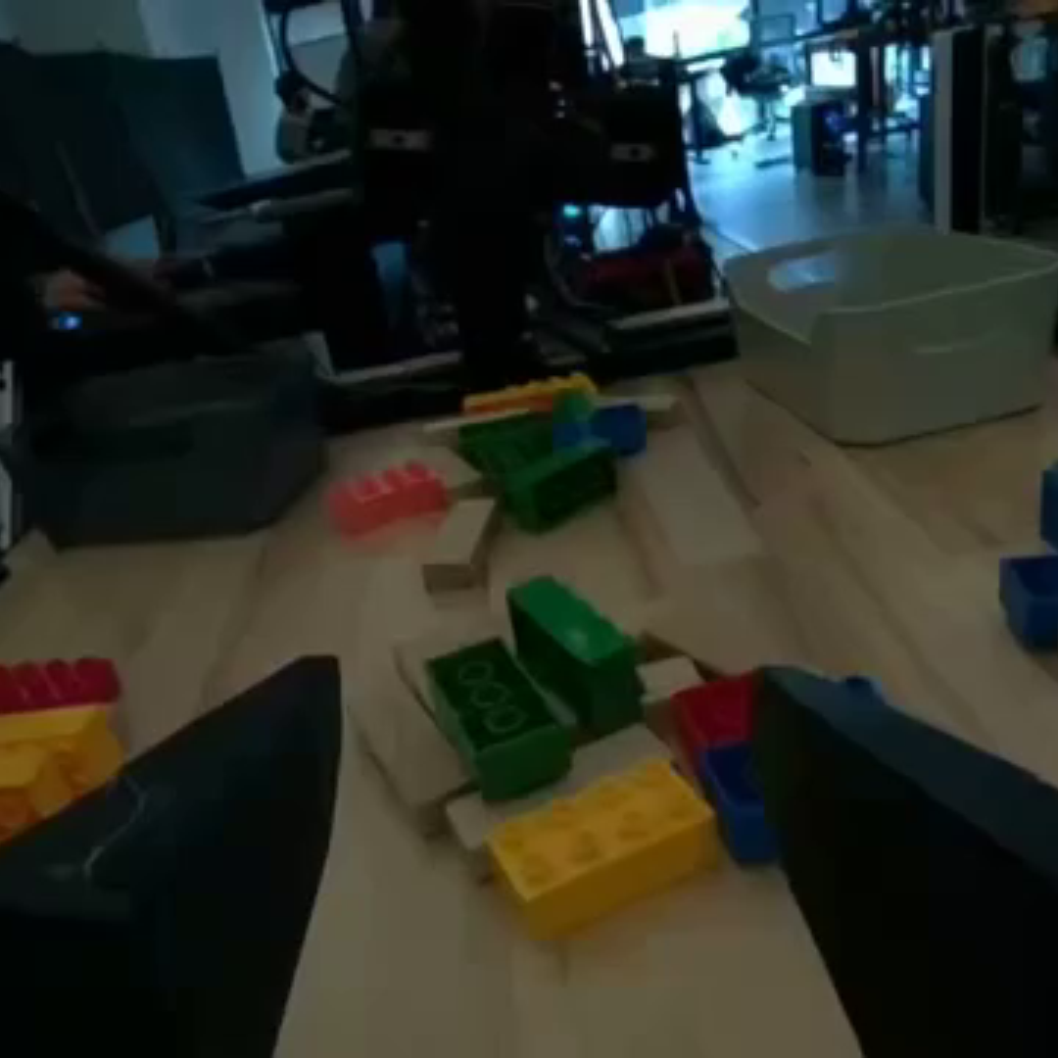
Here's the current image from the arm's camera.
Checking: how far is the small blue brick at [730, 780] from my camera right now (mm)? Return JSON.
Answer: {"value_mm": 293}
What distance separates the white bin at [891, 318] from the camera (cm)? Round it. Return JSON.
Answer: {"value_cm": 50}
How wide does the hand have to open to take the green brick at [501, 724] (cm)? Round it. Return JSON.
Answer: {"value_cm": 3}
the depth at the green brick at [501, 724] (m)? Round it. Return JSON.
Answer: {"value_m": 0.31}
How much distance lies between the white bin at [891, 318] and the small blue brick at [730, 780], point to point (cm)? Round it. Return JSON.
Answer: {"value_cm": 32}
